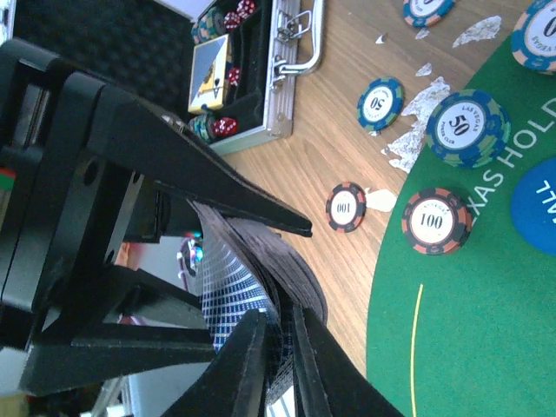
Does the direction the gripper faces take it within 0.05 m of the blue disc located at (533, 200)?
No.

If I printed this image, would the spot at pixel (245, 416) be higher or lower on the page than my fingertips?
In the image, the spot at pixel (245, 416) appears lower than the fingertips.

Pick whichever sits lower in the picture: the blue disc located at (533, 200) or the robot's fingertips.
In the picture, the robot's fingertips appear lower than the blue disc located at (533, 200).

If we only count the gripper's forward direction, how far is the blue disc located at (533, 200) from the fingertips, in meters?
Roughly 0.079 m ahead of the tips.

